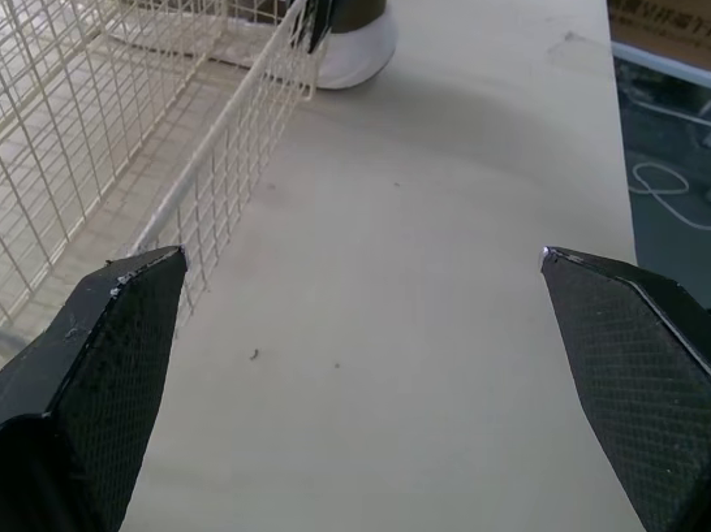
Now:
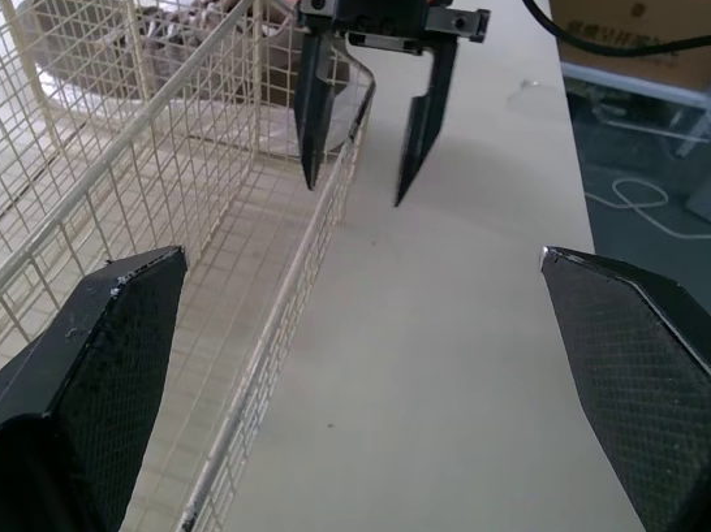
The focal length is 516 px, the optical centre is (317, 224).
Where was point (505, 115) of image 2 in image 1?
[546, 64]
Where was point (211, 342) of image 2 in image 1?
[217, 264]
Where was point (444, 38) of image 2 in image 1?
moved
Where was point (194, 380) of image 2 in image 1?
[196, 301]
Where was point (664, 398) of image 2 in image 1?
on the gripper
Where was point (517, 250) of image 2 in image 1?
[550, 202]
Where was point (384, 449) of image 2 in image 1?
[394, 390]
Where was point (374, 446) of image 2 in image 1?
[383, 386]
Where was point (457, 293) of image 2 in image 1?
[483, 239]
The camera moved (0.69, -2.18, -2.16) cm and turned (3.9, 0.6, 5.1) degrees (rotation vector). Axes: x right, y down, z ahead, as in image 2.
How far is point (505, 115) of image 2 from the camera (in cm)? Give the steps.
In image 1: (546, 64)
Lens distortion: small
Without the rotation = (546, 64) rotated by (-3.9, -0.6, -5.1) degrees = (522, 83)
Parallax in y = 83 - 115 = -32 px
Pixels from centre = 83 - 224 = -141 px
Depth = (focal length * move down - pixels from centre * move ahead) / parallax = (516 * (-2.18) - (-141) * (-2.16)) / (-32) = (-1124.88 - 304.56) / (-32) = -1429.44 / (-32) = 44.7 cm
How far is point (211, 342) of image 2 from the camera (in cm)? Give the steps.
In image 1: (217, 264)
Lens distortion: small
Without the rotation = (217, 264) rotated by (-3.9, -0.6, -5.1) degrees = (216, 309)
Parallax in y = 309 - 342 = -33 px
Pixels from centre = 309 - 224 = 85 px
Depth = (focal length * move down - pixels from centre * move ahead) / parallax = (516 * (-2.18) - 85 * (-2.16)) / (-33) = (-1124.88 - (-183.6)) / (-33) = -941.28 / (-33) = 28.5 cm
